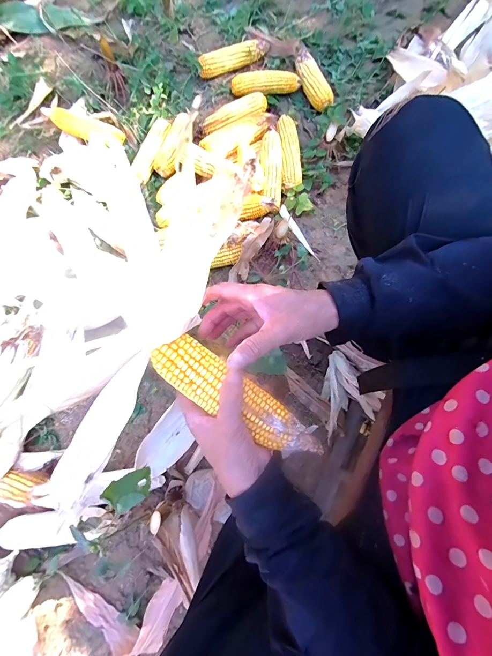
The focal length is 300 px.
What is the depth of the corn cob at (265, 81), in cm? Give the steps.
Opposite edges: (231, 84), (301, 80)
True span ≈ 18.9 cm
Apparent span = √((301 − 231)² + (84 − 80)²) = 70 px
Distance = focal length × true span ÷ apparent span = 300 × 18.9 ÷ 70 = 81.0 cm
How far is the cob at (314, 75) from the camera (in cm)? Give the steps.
Opposite edges: (297, 51), (329, 106)
True span ≈ 17.1 cm
Apparent span = √((329 − 297)² + (106 − 51)²) = 64 px
Distance = focal length × true span ÷ apparent span = 300 × 17.1 ÷ 64 = 80.2 cm
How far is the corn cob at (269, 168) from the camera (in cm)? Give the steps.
Opposite edges: (273, 129), (277, 207)
True span ≈ 18.6 cm
Apparent span = √((277 − 273)² + (207 − 129)²) = 78 px
Distance = focal length × true span ÷ apparent span = 300 × 18.6 ÷ 78 = 71.5 cm
